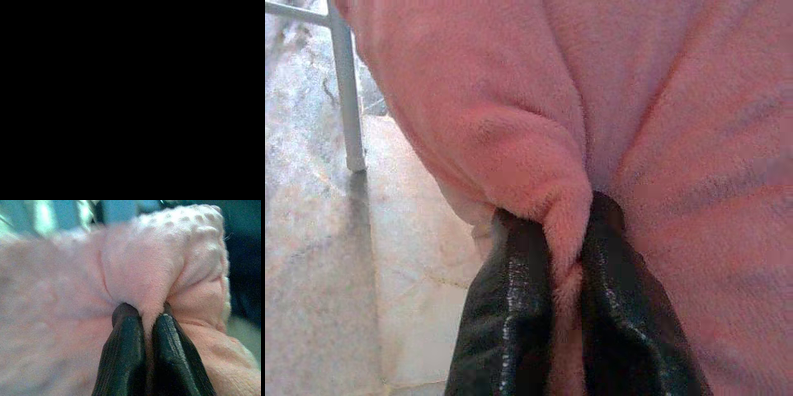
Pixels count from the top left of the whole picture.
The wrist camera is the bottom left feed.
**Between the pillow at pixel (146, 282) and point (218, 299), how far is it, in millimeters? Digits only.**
58

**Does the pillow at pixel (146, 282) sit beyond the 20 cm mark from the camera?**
no

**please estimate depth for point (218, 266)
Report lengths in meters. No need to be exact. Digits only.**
0.12

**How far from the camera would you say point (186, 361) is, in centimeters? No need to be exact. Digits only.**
6

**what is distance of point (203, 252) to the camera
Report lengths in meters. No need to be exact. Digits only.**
0.11

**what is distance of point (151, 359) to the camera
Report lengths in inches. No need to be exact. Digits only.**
3

